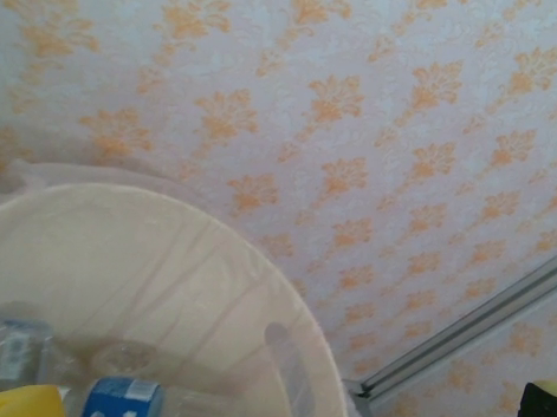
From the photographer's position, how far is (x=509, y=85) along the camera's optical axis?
437 mm

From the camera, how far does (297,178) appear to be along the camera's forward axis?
0.467 metres

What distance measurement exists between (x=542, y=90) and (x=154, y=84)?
0.360 metres

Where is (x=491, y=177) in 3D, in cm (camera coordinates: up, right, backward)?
(3.5, 24.1, -52.6)

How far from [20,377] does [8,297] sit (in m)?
0.060

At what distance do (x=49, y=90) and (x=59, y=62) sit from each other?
0.026 m

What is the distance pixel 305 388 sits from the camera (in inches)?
13.71

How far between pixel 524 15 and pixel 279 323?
324 millimetres

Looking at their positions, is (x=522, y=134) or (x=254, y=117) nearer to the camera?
(x=254, y=117)

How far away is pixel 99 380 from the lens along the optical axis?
35.4 cm

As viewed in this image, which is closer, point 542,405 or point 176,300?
point 542,405

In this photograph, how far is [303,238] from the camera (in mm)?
535

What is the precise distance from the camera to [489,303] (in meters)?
0.734

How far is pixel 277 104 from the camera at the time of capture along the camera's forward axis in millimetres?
401

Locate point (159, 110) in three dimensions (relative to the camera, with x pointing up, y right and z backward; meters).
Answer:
(0.079, -0.096, -0.381)

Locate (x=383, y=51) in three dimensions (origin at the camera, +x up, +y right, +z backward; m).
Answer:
(0.128, 0.086, -0.385)

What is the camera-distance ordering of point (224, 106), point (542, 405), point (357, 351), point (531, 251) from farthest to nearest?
point (357, 351) → point (531, 251) → point (224, 106) → point (542, 405)

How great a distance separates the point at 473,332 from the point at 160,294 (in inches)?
21.80

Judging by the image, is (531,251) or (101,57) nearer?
(101,57)

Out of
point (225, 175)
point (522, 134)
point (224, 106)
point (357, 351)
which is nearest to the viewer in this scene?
point (224, 106)

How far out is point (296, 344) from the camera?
364 millimetres

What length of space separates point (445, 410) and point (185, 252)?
603 millimetres

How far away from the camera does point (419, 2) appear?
362 millimetres
